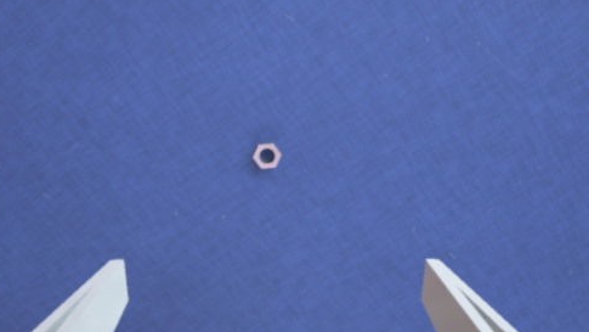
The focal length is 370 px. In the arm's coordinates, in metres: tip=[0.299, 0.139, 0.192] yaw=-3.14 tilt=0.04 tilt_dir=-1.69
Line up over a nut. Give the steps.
Nut: pixel (267, 162)
Where the gripper would land: (274, 146)
Error right in the picture ≈ -0.004 m
Error up in the picture ≈ -0.009 m
Picture right, in the arm's axes = (cos(yaw), sin(yaw)) = (cos(-3.14), sin(-3.14)) = (-1.000, -0.002)
Picture up, in the arm's axes = (-sin(yaw), cos(yaw)) = (0.002, -1.000)
Move = error right × picture right + error up × picture up = -0.004 × (-1.000, -0.002) + (-0.009) × (0.002, -1.000) = (0.004, 0.009) m
New position = tip + move = (0.299, 0.139) + (0.004, 0.009) = (0.303, 0.148) m
Distance to move = √(0.004² + 0.009²) = 0.010 m
Already lined up (within 0.02 m)? 0.010 < 0.02, so yes
